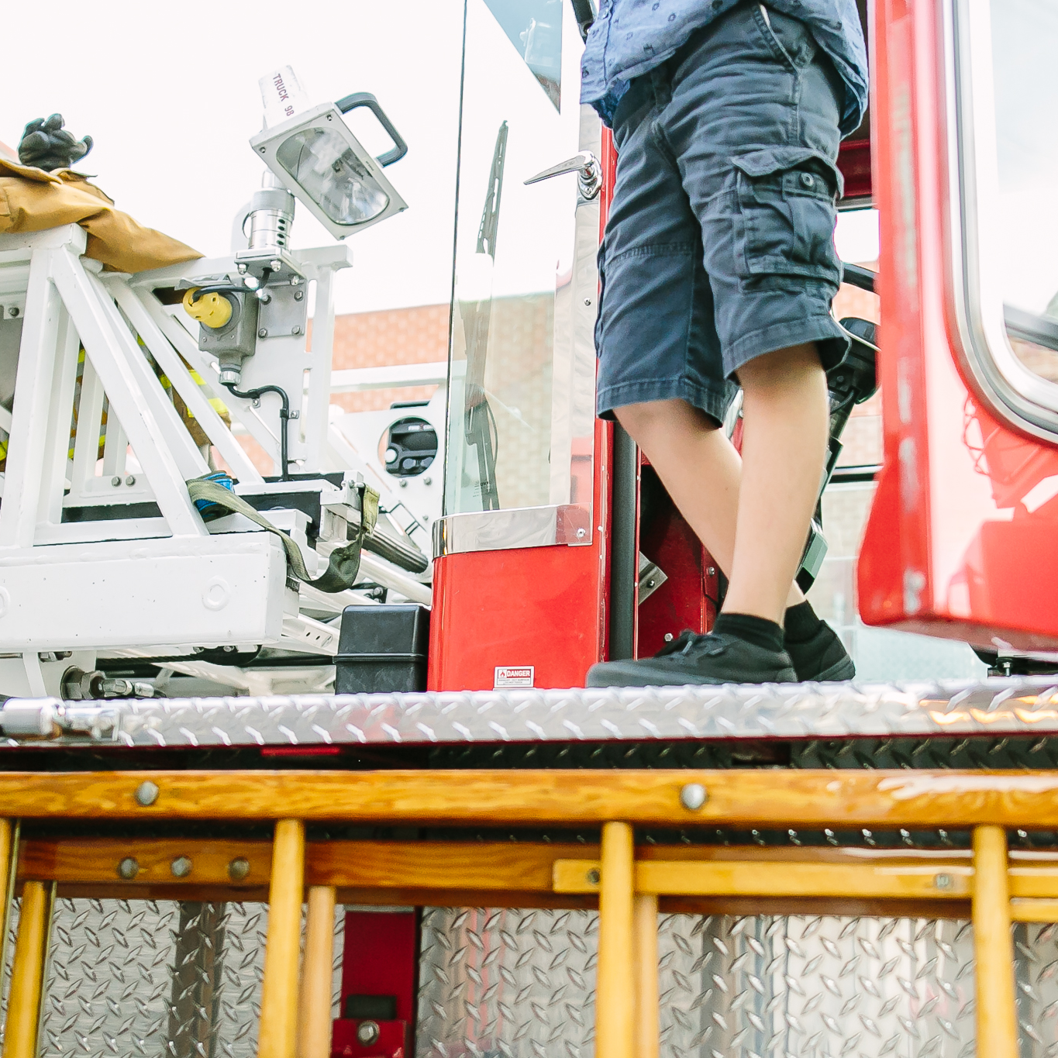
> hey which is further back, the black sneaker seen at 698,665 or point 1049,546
The black sneaker seen at 698,665 is farther.
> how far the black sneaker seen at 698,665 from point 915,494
Best guess: 0.36m.
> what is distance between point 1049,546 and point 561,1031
0.71m or so.
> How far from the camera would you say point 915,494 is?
Depth: 1.43m.
